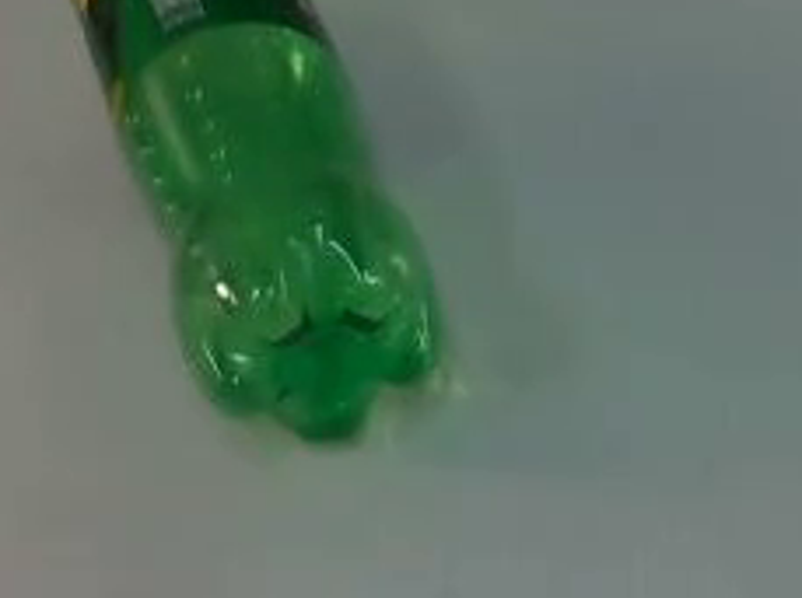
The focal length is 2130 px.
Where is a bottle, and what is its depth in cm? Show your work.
Pixel: (299, 285)
Endpoints: (128, 149), (345, 81)
Span in the image = √((345 − 128)² + (149 − 81)²) = 227 px
Physical span ≈ 5.7 cm
Depth = focal length × physical span / span in the image = 2130 × 5.7 / 227 = 53.5 cm
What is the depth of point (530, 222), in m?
0.579
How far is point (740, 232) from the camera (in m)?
0.573
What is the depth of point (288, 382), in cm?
51.0
